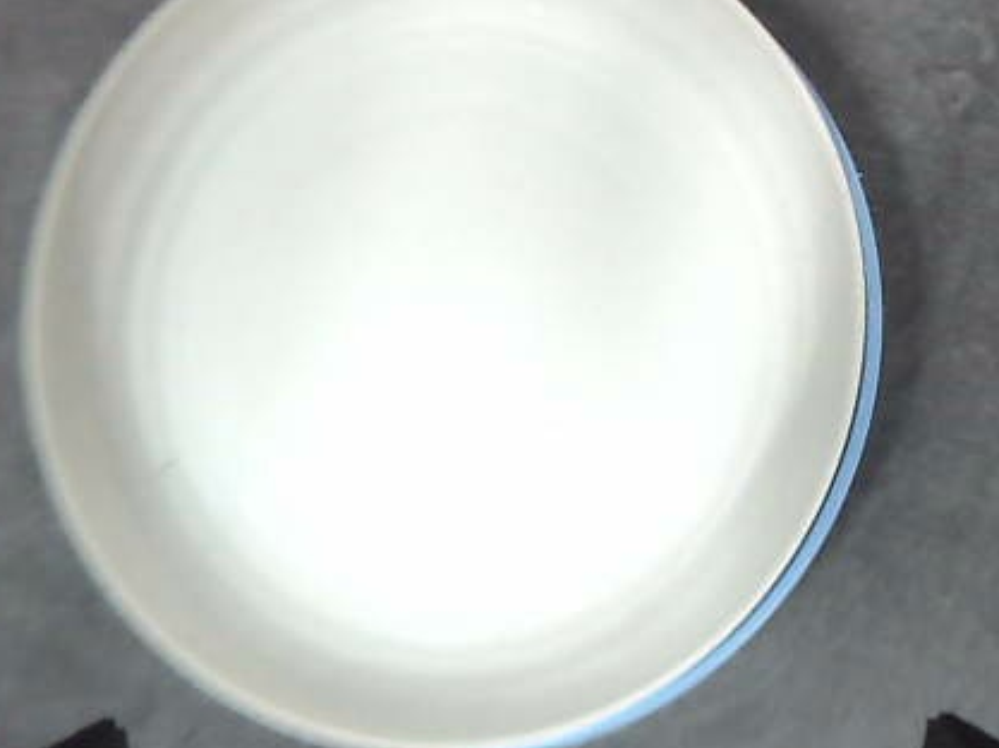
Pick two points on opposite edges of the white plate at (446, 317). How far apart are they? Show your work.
Real size: about 22.3 cm
Opposite edges: (20, 340), (880, 340)
Size in the image = 880 - 20 = 860 px
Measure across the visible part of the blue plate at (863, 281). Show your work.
Real size: about 22.3 cm
Opposite edges: (20, 341), (880, 341)
Size in the image = 880 - 20 = 860 px
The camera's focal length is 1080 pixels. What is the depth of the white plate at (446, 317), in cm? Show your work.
Distance from the camera = focal length * real size / size in the image = 1080 * 22.3 / 860 = 28.0 cm
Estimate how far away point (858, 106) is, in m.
0.262
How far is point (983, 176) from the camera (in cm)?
25.4
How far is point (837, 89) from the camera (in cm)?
26.4
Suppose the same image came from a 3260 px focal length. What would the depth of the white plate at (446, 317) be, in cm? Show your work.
Distance from the camera = focal length * real size / size in the image = 3260 * 22.3 / 860 = 84.5 cm
